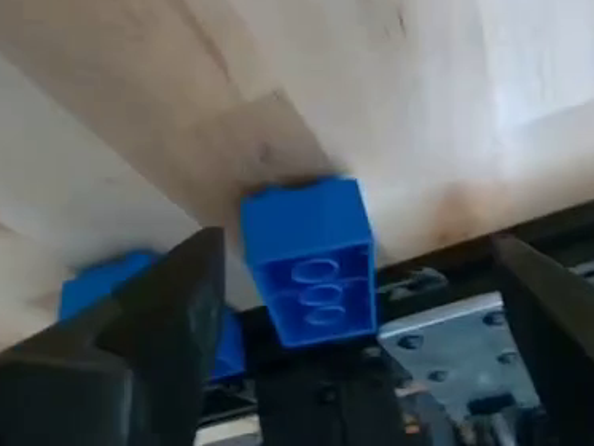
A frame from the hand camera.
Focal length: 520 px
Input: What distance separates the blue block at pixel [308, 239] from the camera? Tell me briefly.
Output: The blue block at pixel [308, 239] appears at a camera distance of 0.126 m.
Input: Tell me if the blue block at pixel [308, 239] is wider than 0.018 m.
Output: yes
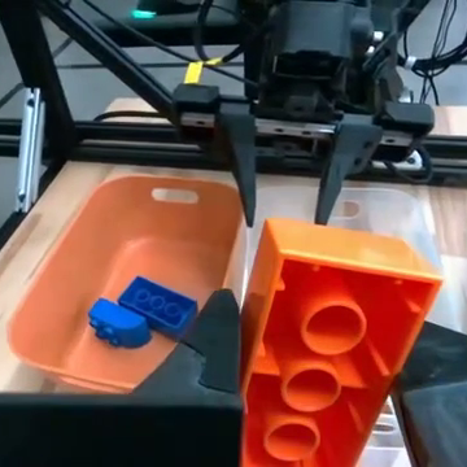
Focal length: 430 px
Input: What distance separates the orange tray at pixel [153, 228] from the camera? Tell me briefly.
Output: The orange tray at pixel [153, 228] appears at a camera distance of 0.445 m.
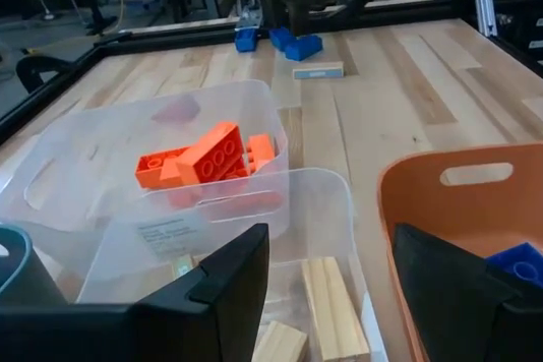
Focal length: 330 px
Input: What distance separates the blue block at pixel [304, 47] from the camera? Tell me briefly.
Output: The blue block at pixel [304, 47] appears at a camera distance of 0.555 m.
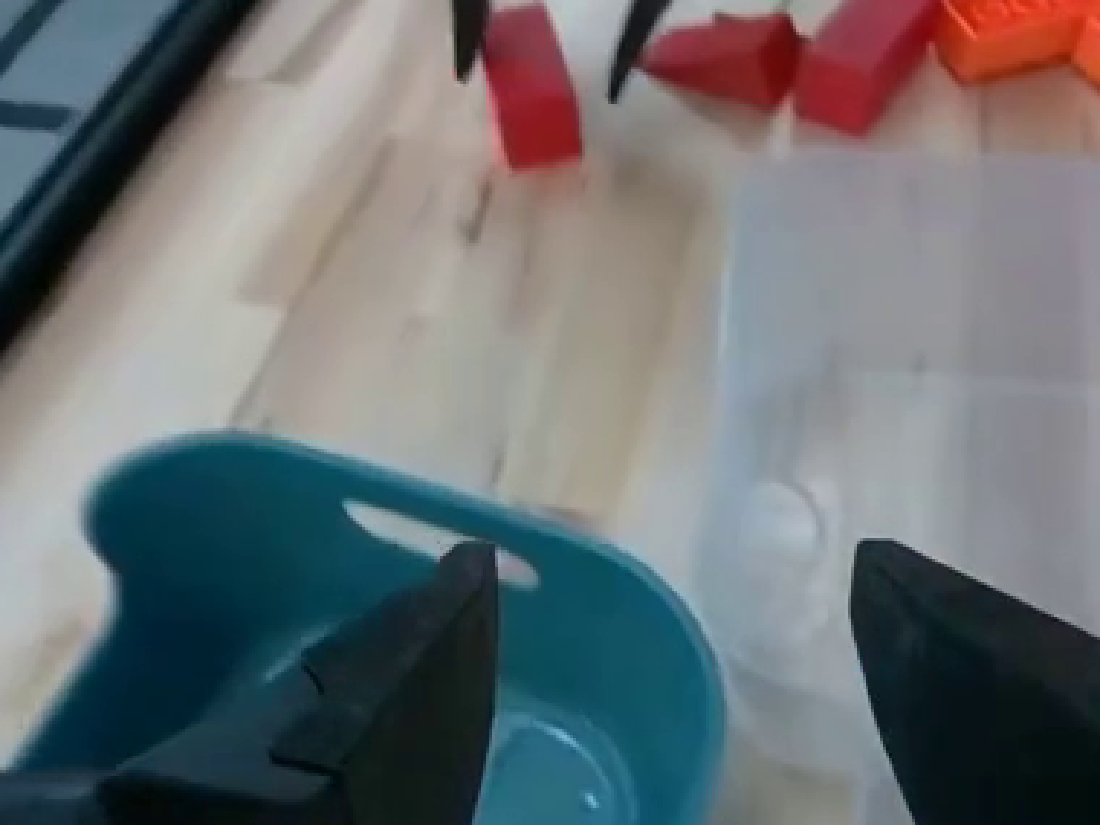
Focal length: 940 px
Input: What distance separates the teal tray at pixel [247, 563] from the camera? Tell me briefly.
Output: The teal tray at pixel [247, 563] appears at a camera distance of 0.227 m.
